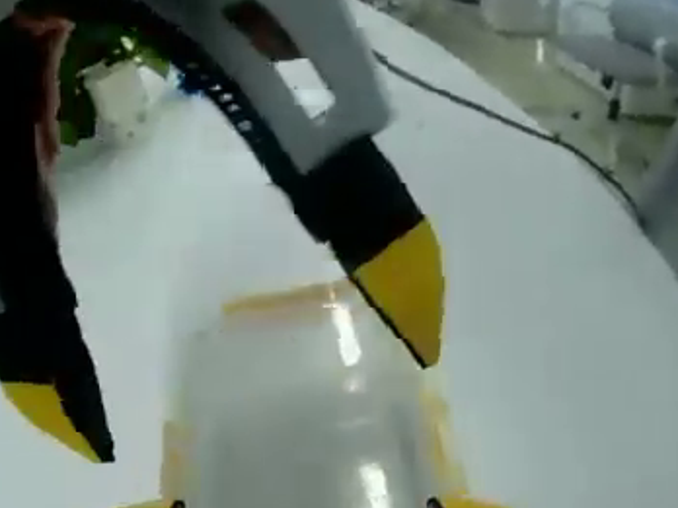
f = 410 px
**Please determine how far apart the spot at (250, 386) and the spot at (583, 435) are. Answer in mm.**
206

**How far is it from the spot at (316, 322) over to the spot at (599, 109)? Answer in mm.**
2368

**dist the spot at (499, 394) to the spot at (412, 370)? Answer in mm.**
55

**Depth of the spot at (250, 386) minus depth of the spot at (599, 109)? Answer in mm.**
-1650

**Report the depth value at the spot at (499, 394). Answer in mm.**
220

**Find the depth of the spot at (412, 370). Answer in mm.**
238

